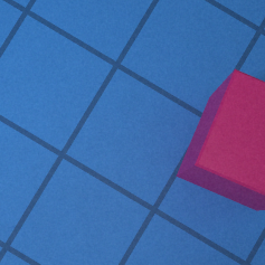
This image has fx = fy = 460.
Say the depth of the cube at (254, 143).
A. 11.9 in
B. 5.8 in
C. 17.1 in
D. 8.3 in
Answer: D.
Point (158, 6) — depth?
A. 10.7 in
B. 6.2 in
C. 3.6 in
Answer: A.
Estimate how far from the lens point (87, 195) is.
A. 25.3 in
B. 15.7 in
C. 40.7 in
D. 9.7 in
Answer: D.
